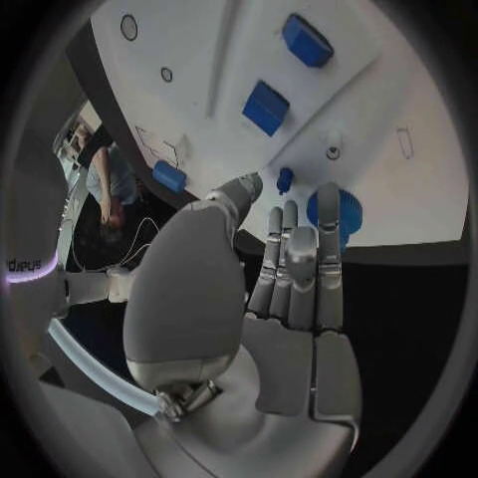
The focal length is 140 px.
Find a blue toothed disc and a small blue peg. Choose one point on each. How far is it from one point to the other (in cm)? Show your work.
Blue toothed disc: pixel (343, 211), depth ≈ 10.4 cm
Small blue peg: pixel (284, 179), depth ≈ 11.5 cm
Gap in the image plane ≈ 6.0 cm
Depth gap = 11.5 − 10.4 = 1.1 cm
Straight-line distance = √(gap in the image plane² + depth gap²) = √(6.0² + 1.1²) = 6.1 cm
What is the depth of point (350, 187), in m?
0.094
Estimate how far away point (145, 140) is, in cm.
14.8
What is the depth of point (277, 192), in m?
0.156
